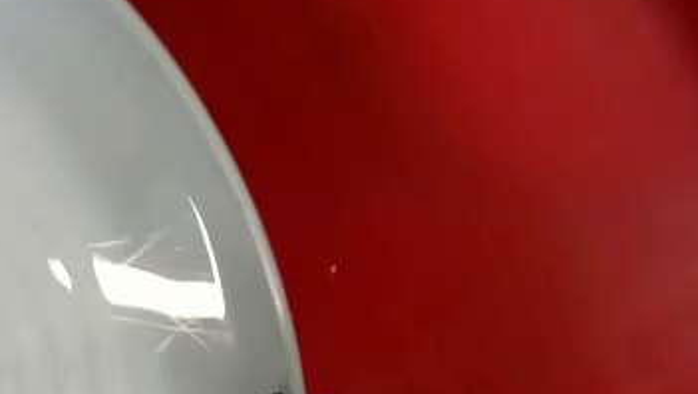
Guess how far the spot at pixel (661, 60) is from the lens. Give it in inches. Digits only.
6.1
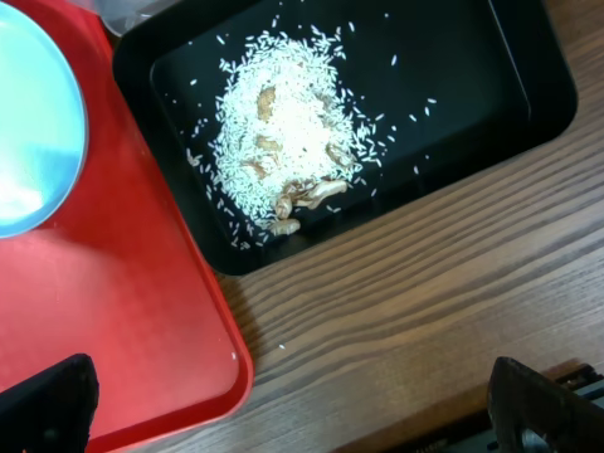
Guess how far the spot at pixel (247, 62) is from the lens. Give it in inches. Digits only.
12.0
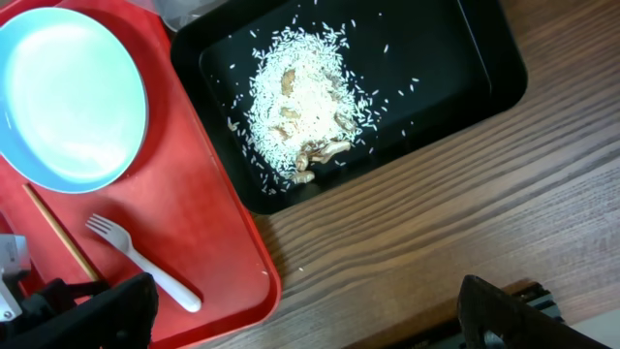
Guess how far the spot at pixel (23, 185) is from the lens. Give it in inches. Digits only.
14.2
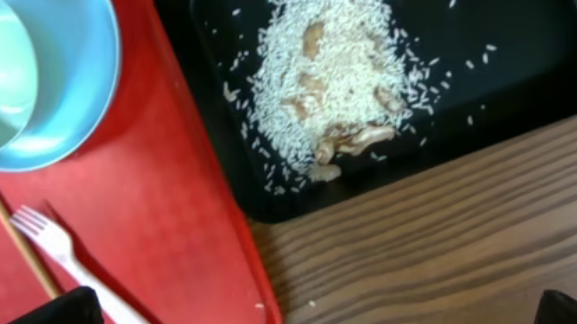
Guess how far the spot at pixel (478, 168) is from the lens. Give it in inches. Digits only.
12.3
